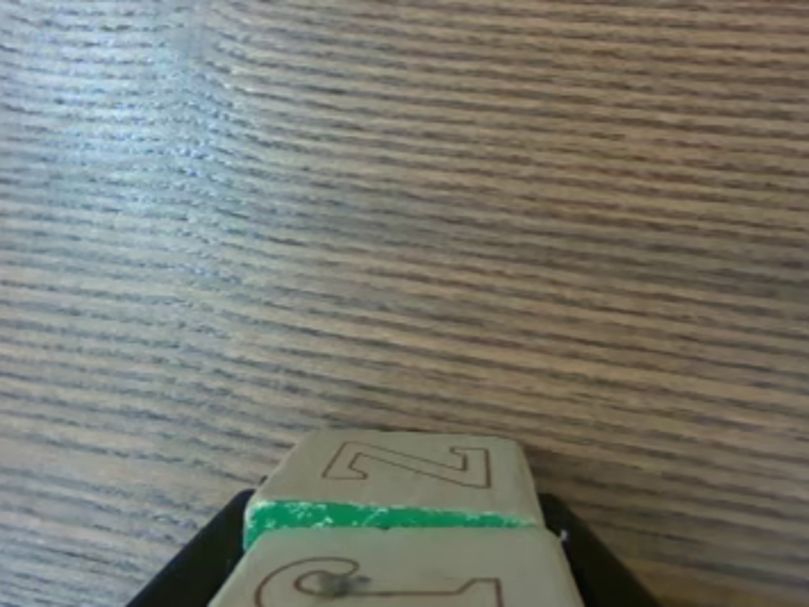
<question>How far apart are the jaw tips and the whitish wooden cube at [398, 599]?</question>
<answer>roughly 36 millimeters</answer>
